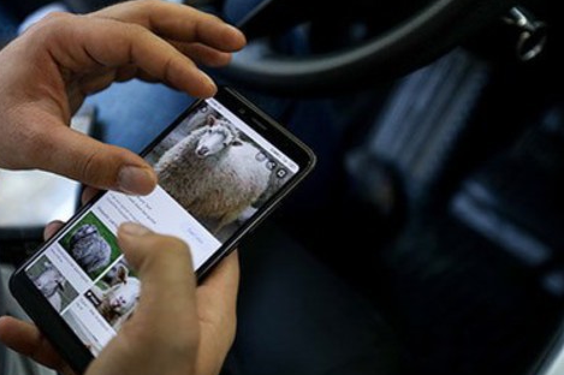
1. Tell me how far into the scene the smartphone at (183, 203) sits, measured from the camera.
19.8 inches.
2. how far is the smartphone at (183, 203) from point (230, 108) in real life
2.2 inches.
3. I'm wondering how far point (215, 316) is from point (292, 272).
4.8 inches.
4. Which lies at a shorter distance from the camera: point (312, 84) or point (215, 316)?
Point (215, 316).
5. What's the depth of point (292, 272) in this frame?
22.6 inches.
